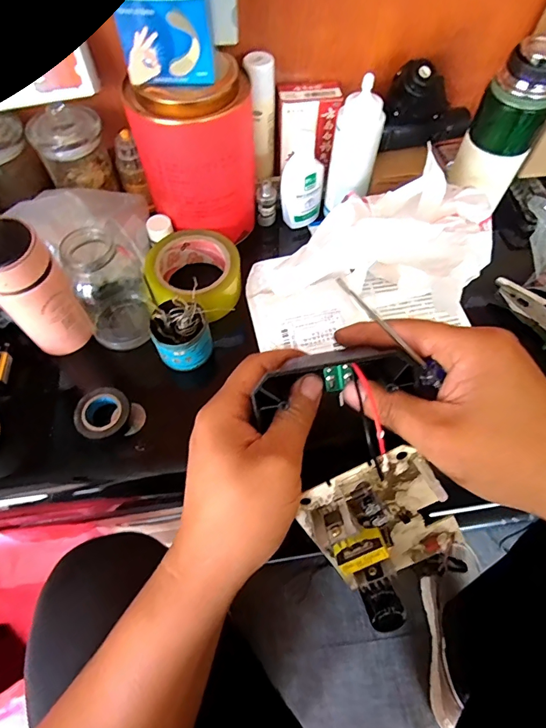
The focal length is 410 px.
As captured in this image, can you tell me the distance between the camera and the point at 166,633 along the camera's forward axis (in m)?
0.21

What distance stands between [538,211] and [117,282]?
0.47 m

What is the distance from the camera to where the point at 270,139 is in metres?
0.51

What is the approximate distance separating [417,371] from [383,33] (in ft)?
1.46

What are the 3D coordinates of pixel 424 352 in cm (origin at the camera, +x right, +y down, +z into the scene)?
(8.4, -0.6, 22.9)

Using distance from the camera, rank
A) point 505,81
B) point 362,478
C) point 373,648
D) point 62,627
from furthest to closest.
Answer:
point 373,648 > point 505,81 > point 62,627 > point 362,478

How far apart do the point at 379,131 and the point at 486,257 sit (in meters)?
0.18

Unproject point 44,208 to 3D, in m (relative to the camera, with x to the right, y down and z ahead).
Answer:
(-0.246, -0.167, 0.445)

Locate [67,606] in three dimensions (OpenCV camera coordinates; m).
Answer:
(-0.155, 0.183, 0.313)

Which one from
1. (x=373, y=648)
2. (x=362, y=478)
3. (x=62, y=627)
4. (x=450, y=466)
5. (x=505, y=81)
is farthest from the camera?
(x=373, y=648)

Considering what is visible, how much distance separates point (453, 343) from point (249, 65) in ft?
1.31

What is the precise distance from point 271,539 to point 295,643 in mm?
583

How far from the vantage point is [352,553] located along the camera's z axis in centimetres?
23.6

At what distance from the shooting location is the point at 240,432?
23.1 centimetres

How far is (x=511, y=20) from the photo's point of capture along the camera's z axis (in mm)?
468

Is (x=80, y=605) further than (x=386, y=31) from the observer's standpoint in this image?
No

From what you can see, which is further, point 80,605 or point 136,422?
point 136,422

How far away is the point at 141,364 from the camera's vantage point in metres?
0.50

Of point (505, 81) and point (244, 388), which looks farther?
point (505, 81)

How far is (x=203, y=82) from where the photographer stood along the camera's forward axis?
381 millimetres

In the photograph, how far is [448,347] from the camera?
0.22m

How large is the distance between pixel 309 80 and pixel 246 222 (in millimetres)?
176

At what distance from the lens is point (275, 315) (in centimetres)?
46.4
